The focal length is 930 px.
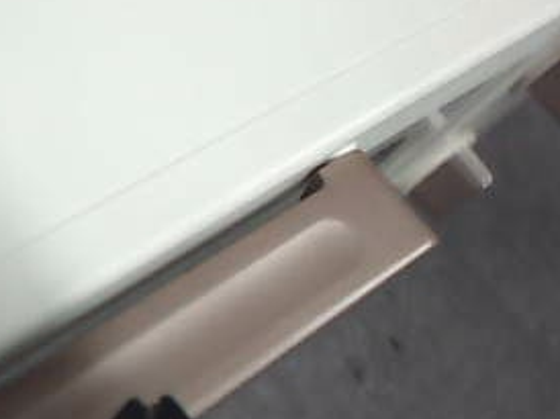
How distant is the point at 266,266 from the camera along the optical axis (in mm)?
185

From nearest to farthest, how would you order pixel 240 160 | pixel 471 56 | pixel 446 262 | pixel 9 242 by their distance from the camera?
pixel 9 242, pixel 240 160, pixel 471 56, pixel 446 262

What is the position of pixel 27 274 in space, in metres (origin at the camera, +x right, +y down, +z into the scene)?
(-0.042, 0.011, 0.151)

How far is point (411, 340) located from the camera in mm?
427

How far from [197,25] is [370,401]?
255 millimetres

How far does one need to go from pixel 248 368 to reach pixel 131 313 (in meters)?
0.02

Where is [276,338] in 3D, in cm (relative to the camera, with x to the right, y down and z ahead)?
(-0.1, 2.5, 17.9)

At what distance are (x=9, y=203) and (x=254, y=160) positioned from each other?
1.91 inches

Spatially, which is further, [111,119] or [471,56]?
[471,56]

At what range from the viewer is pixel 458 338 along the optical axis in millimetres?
437

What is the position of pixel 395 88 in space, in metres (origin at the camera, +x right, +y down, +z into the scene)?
(0.024, -0.025, 0.200)

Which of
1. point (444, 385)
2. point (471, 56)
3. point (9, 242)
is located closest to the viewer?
point (9, 242)

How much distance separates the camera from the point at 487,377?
43.3 cm

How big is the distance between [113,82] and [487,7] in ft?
0.31

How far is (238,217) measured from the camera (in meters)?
0.18

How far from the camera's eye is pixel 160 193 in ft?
0.55

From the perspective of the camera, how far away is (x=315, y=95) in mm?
191

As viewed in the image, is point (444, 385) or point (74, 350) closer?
point (74, 350)

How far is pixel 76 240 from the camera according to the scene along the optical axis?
6.18 inches

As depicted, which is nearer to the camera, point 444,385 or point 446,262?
point 444,385

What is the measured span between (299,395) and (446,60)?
0.22 m

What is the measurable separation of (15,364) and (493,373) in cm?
31.4

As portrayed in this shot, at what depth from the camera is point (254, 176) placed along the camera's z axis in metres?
0.18
